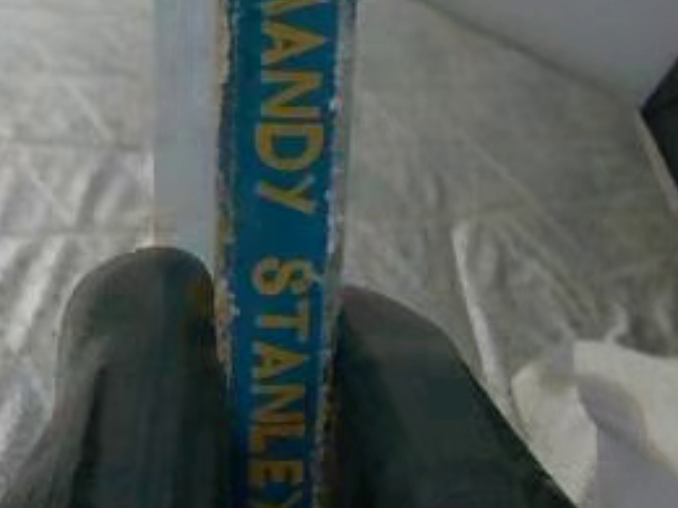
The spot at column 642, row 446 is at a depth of 26.6 in.
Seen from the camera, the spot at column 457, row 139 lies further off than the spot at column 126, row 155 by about 12.8 in.
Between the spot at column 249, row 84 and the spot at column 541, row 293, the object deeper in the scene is the spot at column 541, row 293.
